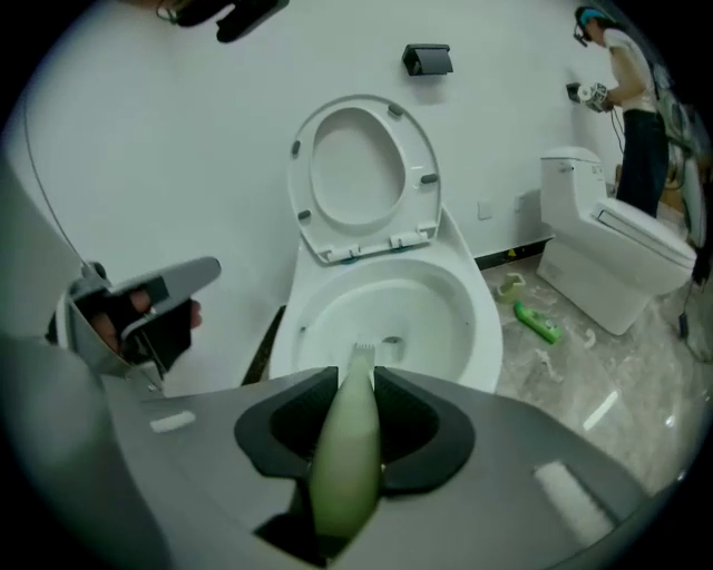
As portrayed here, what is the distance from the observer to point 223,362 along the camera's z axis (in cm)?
58.5

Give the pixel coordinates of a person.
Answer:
[630, 89]

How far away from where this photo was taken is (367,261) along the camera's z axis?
1.324ft

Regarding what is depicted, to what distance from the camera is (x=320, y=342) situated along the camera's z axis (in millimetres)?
378

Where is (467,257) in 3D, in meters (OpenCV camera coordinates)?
(0.219, -0.054, 0.294)

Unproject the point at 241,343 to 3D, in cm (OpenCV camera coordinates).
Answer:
(-55.7, 28.4, 69.7)

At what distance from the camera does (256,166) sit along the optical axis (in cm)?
55.8

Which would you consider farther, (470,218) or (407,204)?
(470,218)

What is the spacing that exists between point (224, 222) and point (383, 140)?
2.510 feet

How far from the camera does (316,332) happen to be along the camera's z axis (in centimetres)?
38.1

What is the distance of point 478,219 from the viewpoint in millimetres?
660

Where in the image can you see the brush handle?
[349,446]

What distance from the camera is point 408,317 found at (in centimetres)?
39.9

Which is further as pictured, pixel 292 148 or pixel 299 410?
pixel 292 148

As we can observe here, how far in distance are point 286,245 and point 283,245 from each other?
17 millimetres

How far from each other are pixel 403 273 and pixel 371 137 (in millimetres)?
331

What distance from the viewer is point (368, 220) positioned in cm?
38.8

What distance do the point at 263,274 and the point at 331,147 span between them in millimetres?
714

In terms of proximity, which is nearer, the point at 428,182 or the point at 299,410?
the point at 299,410
